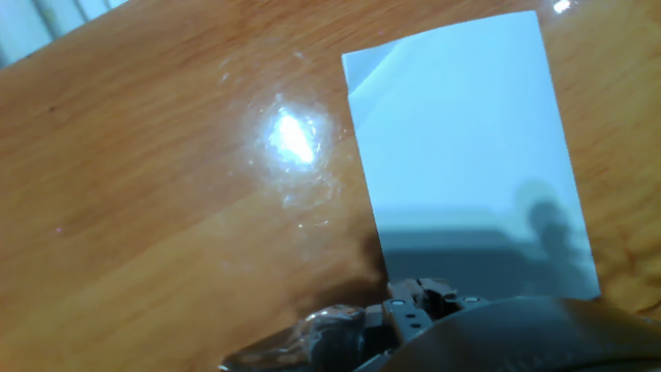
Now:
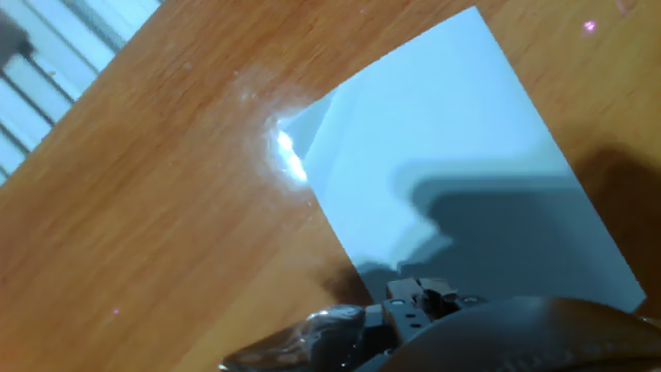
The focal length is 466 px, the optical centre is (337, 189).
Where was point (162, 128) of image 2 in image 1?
[240, 26]
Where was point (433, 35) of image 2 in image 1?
[493, 24]
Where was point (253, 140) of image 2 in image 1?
[314, 61]
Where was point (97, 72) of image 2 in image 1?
out of view
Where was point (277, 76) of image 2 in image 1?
[351, 15]
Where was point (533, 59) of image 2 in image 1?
[569, 71]
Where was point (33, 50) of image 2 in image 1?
out of view
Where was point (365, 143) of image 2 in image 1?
[407, 94]
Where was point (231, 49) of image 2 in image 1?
out of view
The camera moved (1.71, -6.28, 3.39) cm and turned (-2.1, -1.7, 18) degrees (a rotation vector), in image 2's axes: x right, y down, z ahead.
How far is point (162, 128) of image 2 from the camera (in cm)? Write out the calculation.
Match in image 1: (240, 26)
Lens distortion: small
Without the rotation = (240, 26) rotated by (2.1, 1.7, -18) degrees = (205, 44)
Parallax in y = 44 - 128 = -84 px
Pixels from centre = 44 - 189 = -145 px
Depth = (focal length * move down - pixels from centre * move ahead) / parallax = (466 * (-6.28) - (-145) * 3.39) / (-84) = (-2926.48 - (-491.55)) / (-84) = -2434.93 / (-84) = 29.0 cm
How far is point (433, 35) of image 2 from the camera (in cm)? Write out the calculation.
Match in image 1: (493, 24)
Lens distortion: small
Without the rotation = (493, 24) rotated by (2.1, 1.7, -18) degrees = (448, -40)
Parallax in y = -40 - 35 = -75 px
Pixels from centre = -40 - 189 = -229 px
Depth = (focal length * move down - pixels from centre * move ahead) / parallax = (466 * (-6.28) - (-229) * 3.39) / (-75) = (-2926.48 - (-776.31)) / (-75) = -2150.17 / (-75) = 28.7 cm
